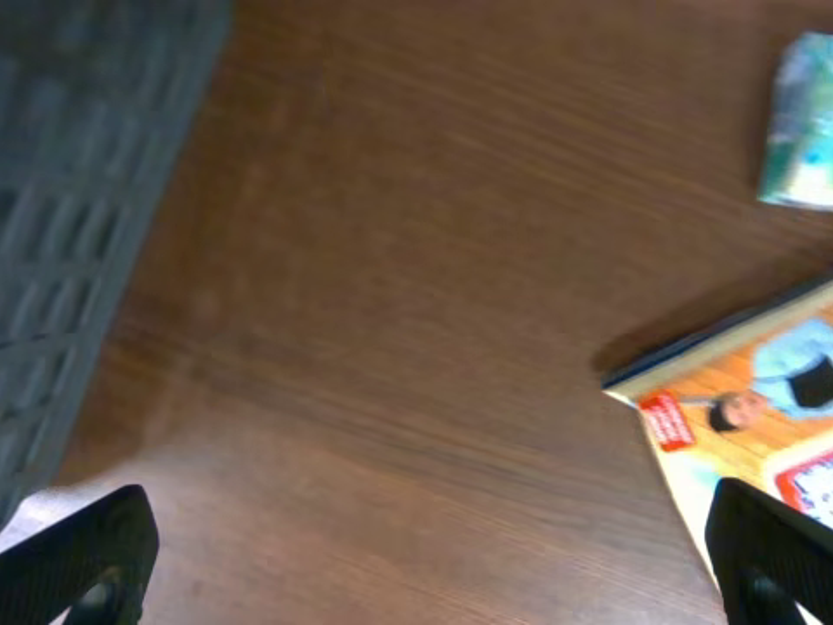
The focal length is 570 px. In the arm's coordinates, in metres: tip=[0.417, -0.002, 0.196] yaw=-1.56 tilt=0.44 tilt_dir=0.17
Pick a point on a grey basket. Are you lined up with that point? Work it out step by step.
Grey basket: pixel (42, 92)
Going straight down, the gripper lands at: (461, 367)
Error right in the image ≈ -0.132 m
Error up in the image ≈ 0.101 m
Image right, in the arm's axes = (cos(yaw), sin(yaw)) = (cos(-1.56), sin(-1.56)) = (0.011, -1.000)
Image up, in the arm's axes = (-sin(yaw), cos(yaw)) = (1.000, 0.011)
Move = error right × image right + error up × image up = -0.132 × (0.011, -1.000) + 0.101 × (1.000, 0.011) = (0.100, 0.133) m
Target = tip + move = (0.417, -0.002) + (0.100, 0.133) = (0.517, 0.131) m
Distance to move = √(0.100² + 0.133²) = 0.166 m
Lined up (within 0.02 m)? 0.166 ≥ 0.02, so no
